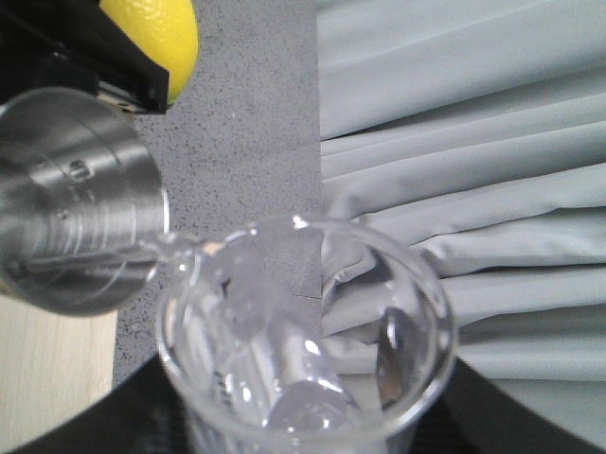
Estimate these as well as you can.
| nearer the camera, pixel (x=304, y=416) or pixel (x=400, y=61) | Pixel (x=304, y=416) |
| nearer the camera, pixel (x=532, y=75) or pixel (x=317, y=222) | Pixel (x=317, y=222) |
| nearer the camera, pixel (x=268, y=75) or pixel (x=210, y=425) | Pixel (x=210, y=425) |
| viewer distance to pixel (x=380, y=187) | 0.546 metres |
